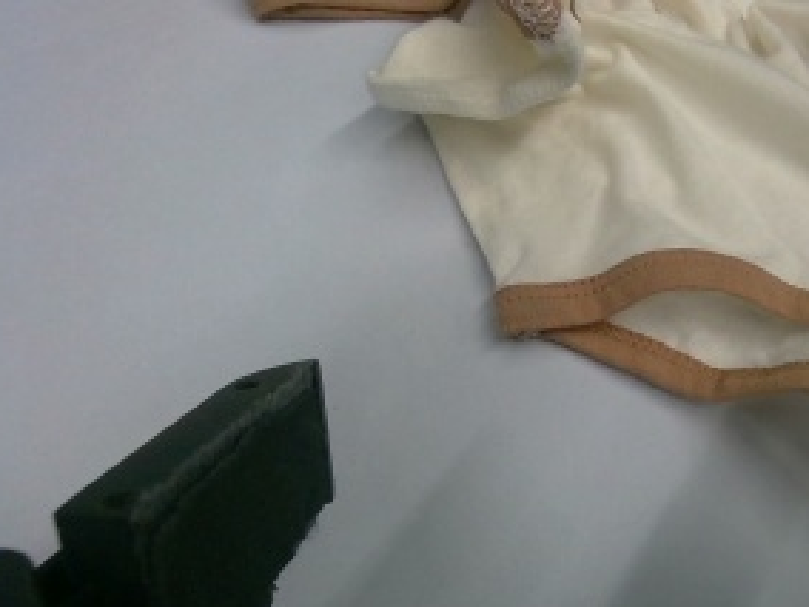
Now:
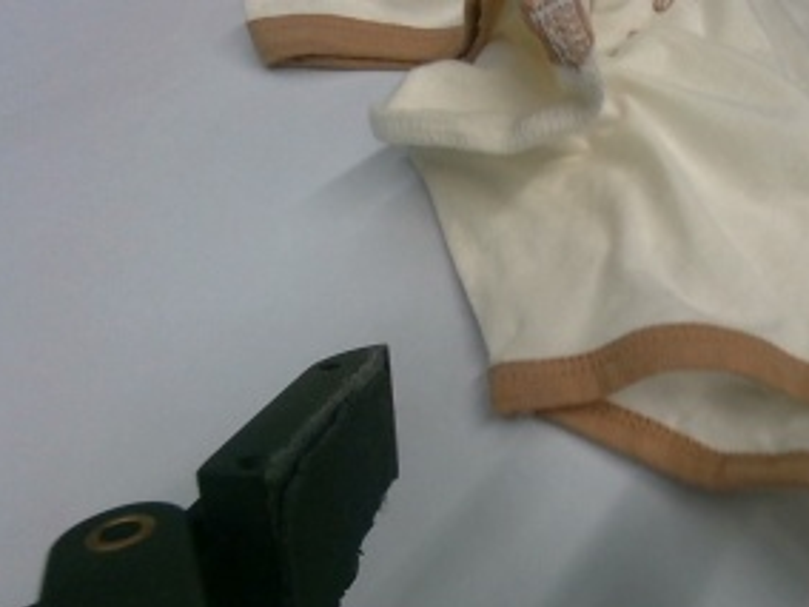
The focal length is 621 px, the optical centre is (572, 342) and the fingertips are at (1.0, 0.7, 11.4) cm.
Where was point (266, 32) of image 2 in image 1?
out of view
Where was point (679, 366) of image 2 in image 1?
[678, 287]
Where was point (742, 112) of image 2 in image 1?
[730, 55]
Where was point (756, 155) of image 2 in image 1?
[743, 101]
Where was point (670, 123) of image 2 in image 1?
[662, 69]
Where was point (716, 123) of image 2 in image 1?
[706, 66]
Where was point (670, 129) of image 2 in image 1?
[662, 74]
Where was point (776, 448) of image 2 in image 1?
[772, 362]
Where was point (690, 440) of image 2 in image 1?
[690, 358]
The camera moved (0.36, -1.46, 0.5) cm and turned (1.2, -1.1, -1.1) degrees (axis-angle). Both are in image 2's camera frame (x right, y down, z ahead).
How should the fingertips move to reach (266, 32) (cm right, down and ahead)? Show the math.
In image 1: out of view, so can't triangulate
Depth: about 18.3 cm
Right of the camera = (x - centre x) * depth / focal length = (266 - 572) * 18.3 / 621 = -9.0 cm
Down from the camera = (y - centre y) * depth / focal length = (32 - 342) * 18.3 / 621 = -9.1 cm
From the fingertips = (right, down, depth) - fingertips = (-9.0, -9.1, 18.3) - (1.0, 0.7, 11.4) = (-10.0, -9.8, 6.9) cm
Between the fingers? no
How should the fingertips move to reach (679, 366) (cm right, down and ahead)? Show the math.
In image 1: (678, 287)
Lens distortion: small
Corrected for the turn = (678, 287) rotated by (-1.2, 1.1, 1.1) degrees = (691, 302)
Disparity in y = 302 - 366 = -64 px
Pixels from centre = 302 - 342 = -40 px
Depth = (focal length * move down - pixels from centre * move ahead) / disparity = (621 * (-1.46) - (-40) * 0.5) / (-64) = (-906.66 - (-20)) / (-64) = -886.66 / (-64) = 13.9 cm
Right of the camera = (x - centre x) * depth / focal length = (679 - 572) * 13.9 / 621 = 2.4 cm
Down from the camera = (y - centre y) * depth / focal length = (366 - 342) * 13.9 / 621 = 0.5 cm
From the fingertips = (right, down, depth) - fingertips = (2.4, 0.5, 13.9) - (1.0, 0.7, 11.4) = (1.4, -0.2, 2.5) cm
Between the fingers? no
